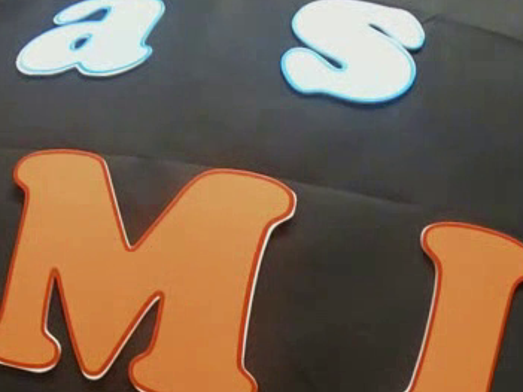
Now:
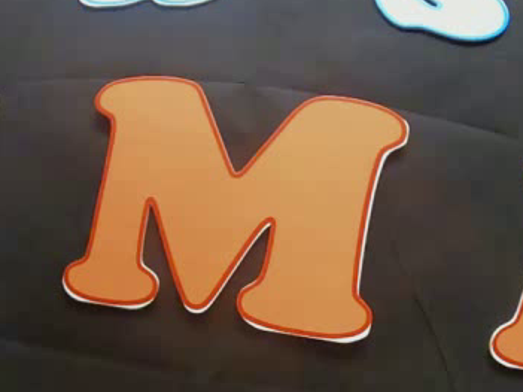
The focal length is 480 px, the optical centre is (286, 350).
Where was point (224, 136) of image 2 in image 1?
[122, 210]
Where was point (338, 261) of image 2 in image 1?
[223, 334]
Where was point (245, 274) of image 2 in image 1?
[136, 345]
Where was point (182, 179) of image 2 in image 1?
[83, 251]
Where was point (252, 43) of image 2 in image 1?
[161, 113]
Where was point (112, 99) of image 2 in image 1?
[28, 171]
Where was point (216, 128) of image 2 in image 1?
[116, 202]
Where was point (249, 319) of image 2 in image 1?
[140, 387]
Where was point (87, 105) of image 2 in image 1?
[8, 175]
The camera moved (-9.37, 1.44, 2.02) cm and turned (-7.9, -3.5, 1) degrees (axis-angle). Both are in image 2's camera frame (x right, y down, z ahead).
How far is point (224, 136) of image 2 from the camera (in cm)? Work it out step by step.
Match in image 1: (122, 210)
Lens distortion: too large to triangulate
Depth by eye ≈ 47.6 cm
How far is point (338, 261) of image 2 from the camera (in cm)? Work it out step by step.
Match in image 1: (223, 334)
Lens distortion: too large to triangulate
Depth by eye ≈ 50.1 cm
